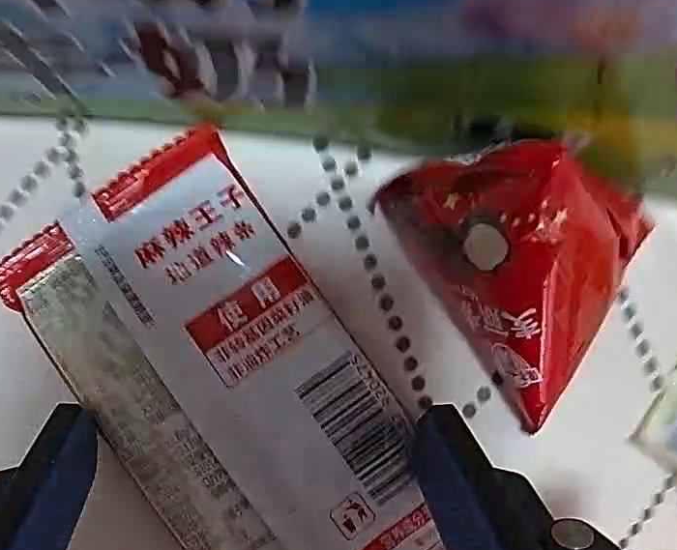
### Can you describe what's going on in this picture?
Two dark gripper fingers reach in from the bottom, on either side of a packet with Chinese text and a barcode. A shiny red pyramid-shaped packet lies to the right on a white surface patterned with dotted lines. A blurry, colorful area with blue and green runs along the top.

### Is distance camera to the spot at pixel (569,138) smaller than 9 cm?
No

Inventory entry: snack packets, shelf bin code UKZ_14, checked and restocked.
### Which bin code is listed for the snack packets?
UKZ_14

### What depth would a depth sensor at the camera report for the long red-and-white packet at pixel (229,408)? In centimetres, please.
12.1 cm

### What's the range from the camera to the red triangular packet at pixel (529,263)? In centimetres, please.
11.2 cm

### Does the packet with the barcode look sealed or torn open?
Sealed

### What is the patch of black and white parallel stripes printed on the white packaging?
A barcode

